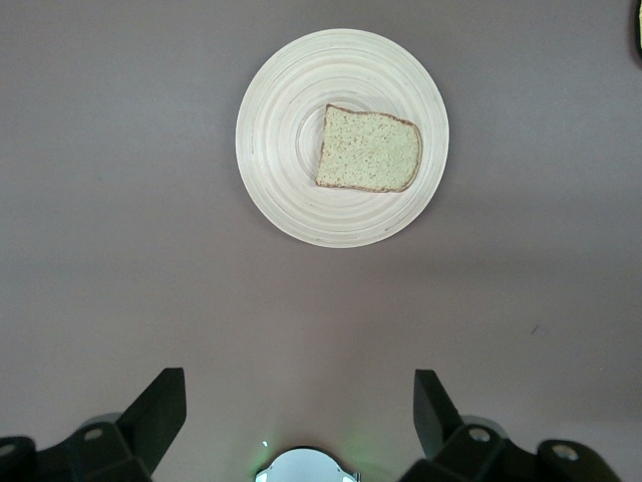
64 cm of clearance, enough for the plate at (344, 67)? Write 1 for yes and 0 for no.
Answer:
1
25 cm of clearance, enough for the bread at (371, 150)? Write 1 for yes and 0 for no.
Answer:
1
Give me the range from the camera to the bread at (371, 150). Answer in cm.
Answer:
55.7 cm
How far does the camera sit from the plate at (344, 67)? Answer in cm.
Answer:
54.4 cm
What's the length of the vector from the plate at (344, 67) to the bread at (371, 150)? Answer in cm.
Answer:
12.0 cm
